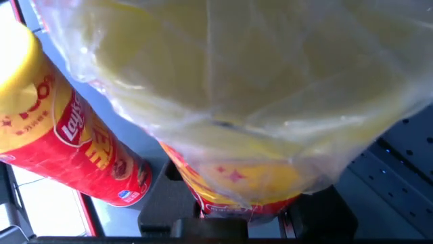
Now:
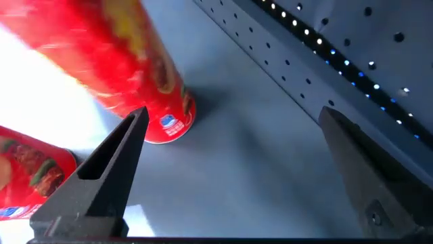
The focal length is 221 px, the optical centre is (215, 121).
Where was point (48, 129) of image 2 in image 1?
hidden
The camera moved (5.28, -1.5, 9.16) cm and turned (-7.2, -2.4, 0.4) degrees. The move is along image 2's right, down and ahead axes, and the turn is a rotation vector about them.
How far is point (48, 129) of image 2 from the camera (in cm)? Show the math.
In image 1: hidden, so can't triangulate
Depth by eye ~ 23.7 cm
